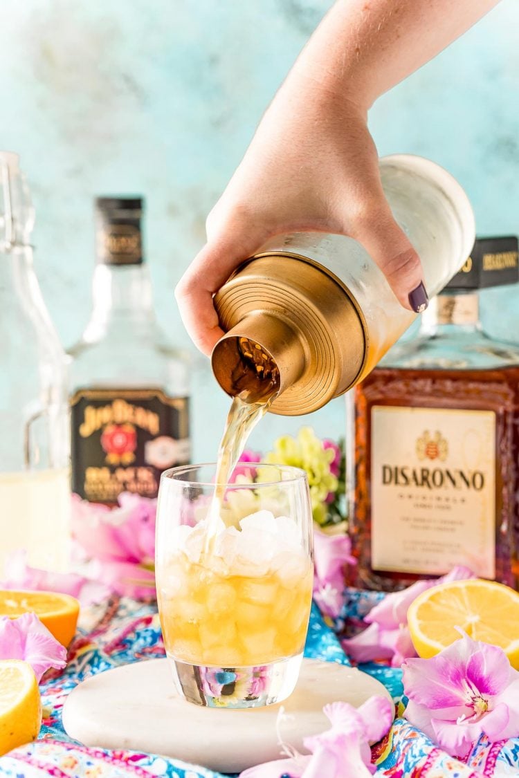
Length of the marble coaster at (203, 729)?
about 163 mm

Find the true width of the gold shaker lid at (291, 330).
about 80 mm

Pick the larger object: the bottle cap at (119, 229) or the clear drinking glass at (235, 583).
the clear drinking glass

Looking at the bottle cap at (119, 229), how wide is it?
about 33 mm

Which one is closer to the lens, the marble coaster at (203, 729) or the clear glass bottle at (126, 373), in this image?
the marble coaster

Given the bottle cap at (119, 229) and the clear drinking glass at (235, 583), return the one closer to the camera.
the clear drinking glass

